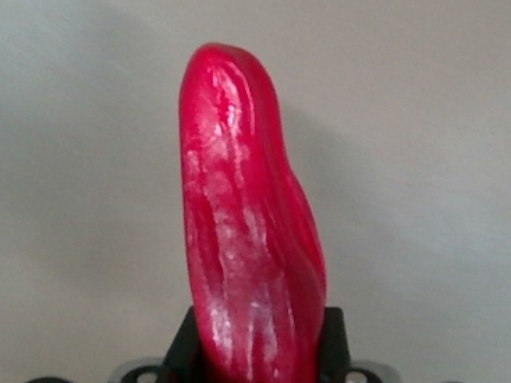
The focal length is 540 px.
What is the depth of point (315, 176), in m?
0.268
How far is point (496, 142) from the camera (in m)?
0.283
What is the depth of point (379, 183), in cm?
27.4
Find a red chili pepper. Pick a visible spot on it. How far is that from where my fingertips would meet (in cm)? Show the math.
Where the fingertips would meet: pixel (264, 359), depth ≈ 16.4 cm
Red chili pepper: pixel (252, 238), depth ≈ 13.0 cm
Ahead = object depth − fingertip depth = 13.0 − 16.4 = -3.4 cm
Right of the fingertips ≈ -0.1 cm
Down from the fingertips ≈ -4.2 cm
Total distance = √(ahead² + right² + down²) = √((-3.4)² + (-0.1)² + (-4.2)²) = 5.4 cm
